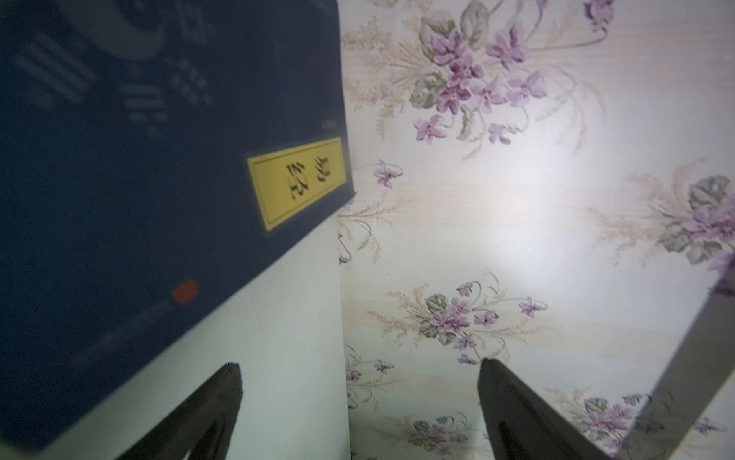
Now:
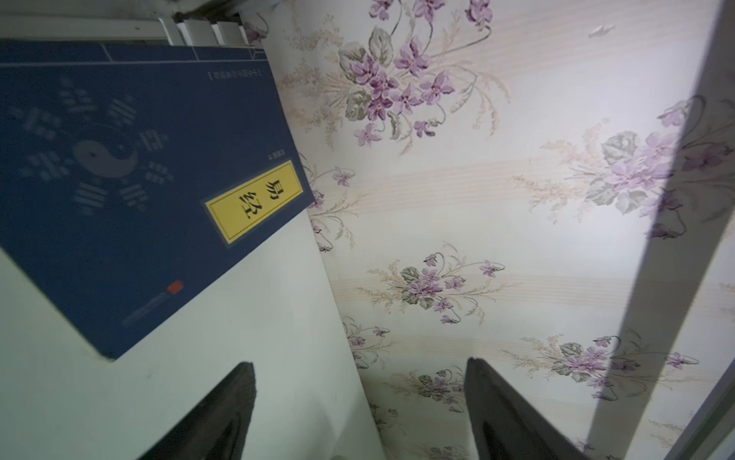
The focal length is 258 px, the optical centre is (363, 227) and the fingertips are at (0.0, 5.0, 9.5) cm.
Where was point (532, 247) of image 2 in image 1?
[583, 288]
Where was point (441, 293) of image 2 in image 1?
[467, 329]
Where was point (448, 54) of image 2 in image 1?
[551, 51]
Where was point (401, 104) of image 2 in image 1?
[481, 99]
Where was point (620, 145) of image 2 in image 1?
[709, 189]
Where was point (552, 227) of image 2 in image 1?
[611, 269]
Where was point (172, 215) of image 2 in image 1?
[200, 162]
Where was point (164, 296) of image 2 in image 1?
[164, 307]
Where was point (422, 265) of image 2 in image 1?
[453, 293]
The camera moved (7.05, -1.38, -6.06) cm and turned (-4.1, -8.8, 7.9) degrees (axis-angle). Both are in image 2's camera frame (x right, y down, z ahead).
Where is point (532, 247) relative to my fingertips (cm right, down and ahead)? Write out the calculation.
In image 1: (583, 288)
Lens distortion: small
Without the rotation = (583, 288) rotated by (4.1, 8.8, -7.9) degrees = (666, 239)
Disparity in x = 666 - 532 = 134 px
Pixels from centre = 666 - 363 = 303 px
Depth = (focal length × move right - pixels from centre × move ahead) / disparity = (258 × 7.05 - 303 × (-6.06)) / 134 = (1818.9 - (-1836.18)) / 134 = 3655.08 / 134 = 27.3 cm
Right of the camera = (x - centre x) × depth / focal length = (532 - 363) × 27.3 / 258 = 17.9 cm
Down from the camera = (y - centre y) × depth / focal length = (247 - 227) × 27.3 / 258 = 2.1 cm
From the fingertips = (right, down, depth) - fingertips = (17.9, 2.1, 27.3) - (0.0, 5.0, 9.5) = (17.9, -2.9, 17.8) cm
If I closed now, would that point be between the fingertips? no
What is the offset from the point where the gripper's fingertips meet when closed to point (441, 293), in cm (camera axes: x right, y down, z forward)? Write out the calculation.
In image 1: (467, 329)
Lens distortion: small
Without the rotation = (467, 329) rotated by (4.1, 8.8, -7.9) degrees = (526, 297)
Disparity in x = 526 - 441 = 85 px
Pixels from centre = 526 - 363 = 163 px
Depth = (focal length × move right - pixels from centre × move ahead) / disparity = (258 × 7.05 - 163 × (-6.06)) / 85 = (1818.9 - (-987.78)) / 85 = 2806.68 / 85 = 33.0 cm
Right of the camera ≈ 10.1 cm
Down from the camera ≈ 8.0 cm
From the fingertips = (right, down, depth) - fingertips = (10.1, 8.0, 33.0) - (0.0, 5.0, 9.5) = (10.1, 3.0, 23.5) cm
If I closed now, would that point be between the fingertips? no
